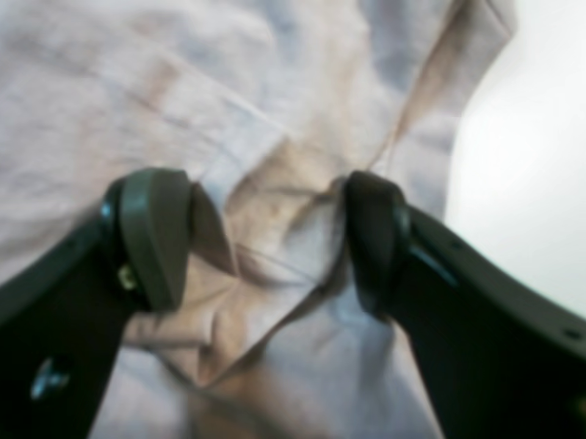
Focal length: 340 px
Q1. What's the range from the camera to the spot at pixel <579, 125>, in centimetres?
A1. Roughly 12.3 cm

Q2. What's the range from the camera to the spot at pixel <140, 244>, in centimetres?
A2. Roughly 7.4 cm

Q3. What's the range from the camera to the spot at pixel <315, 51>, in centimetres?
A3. Roughly 10.8 cm

